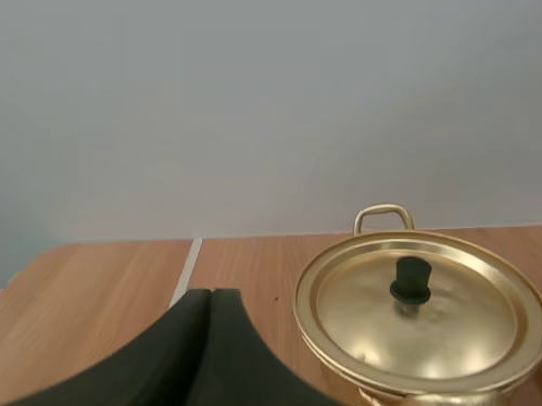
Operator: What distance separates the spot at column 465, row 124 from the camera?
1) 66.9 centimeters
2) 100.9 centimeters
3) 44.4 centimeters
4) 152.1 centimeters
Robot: 3)
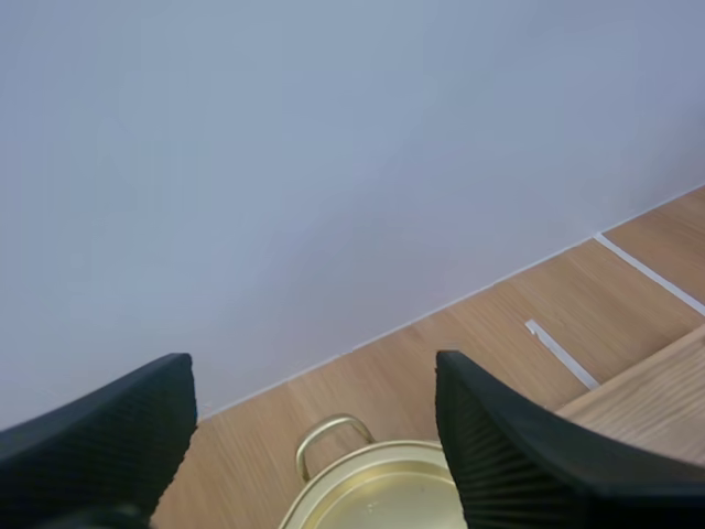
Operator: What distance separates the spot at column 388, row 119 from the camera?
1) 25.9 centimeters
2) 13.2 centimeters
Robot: 1)
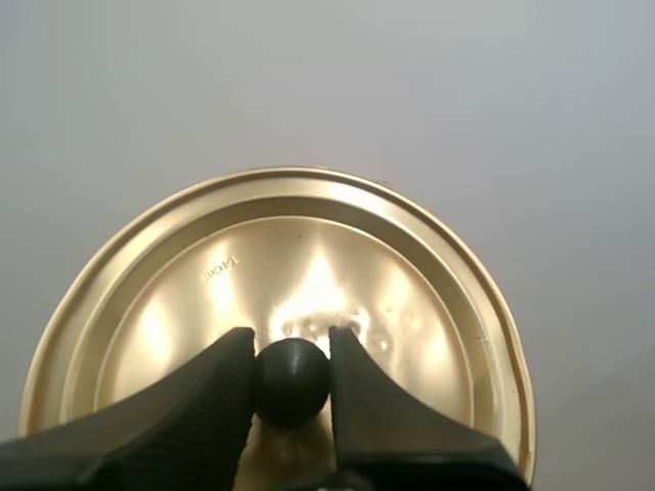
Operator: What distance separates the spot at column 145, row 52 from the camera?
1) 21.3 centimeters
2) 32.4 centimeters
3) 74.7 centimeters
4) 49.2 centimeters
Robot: 2)
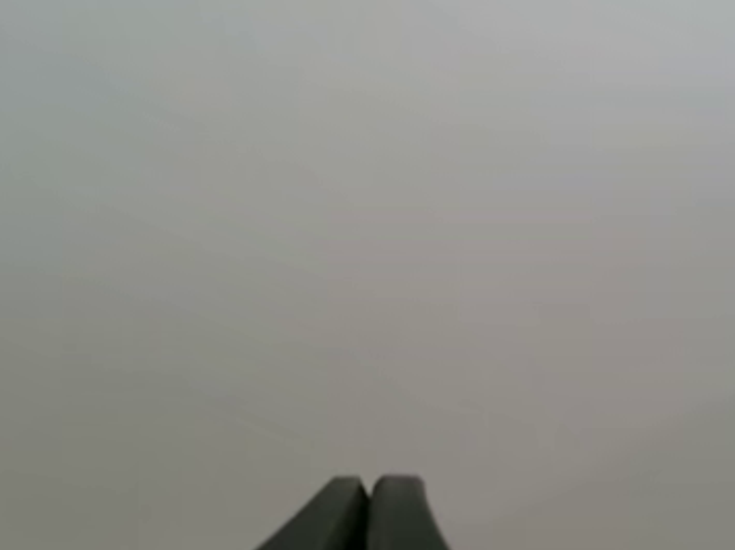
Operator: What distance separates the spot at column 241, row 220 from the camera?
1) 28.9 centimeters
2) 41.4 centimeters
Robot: 2)
